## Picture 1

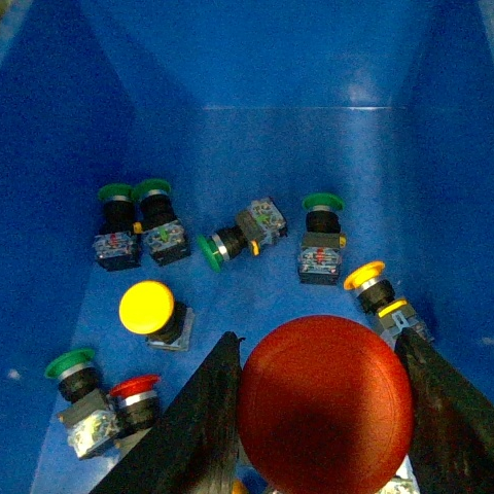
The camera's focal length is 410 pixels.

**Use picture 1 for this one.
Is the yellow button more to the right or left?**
left

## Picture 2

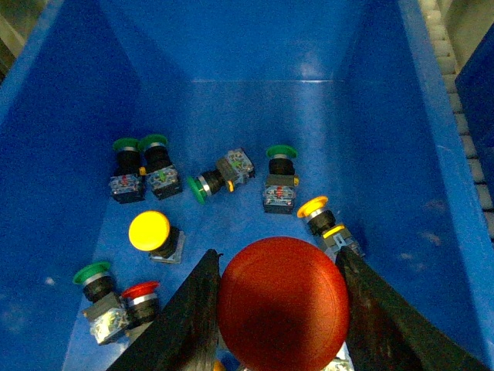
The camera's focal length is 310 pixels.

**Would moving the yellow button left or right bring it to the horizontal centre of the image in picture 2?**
right

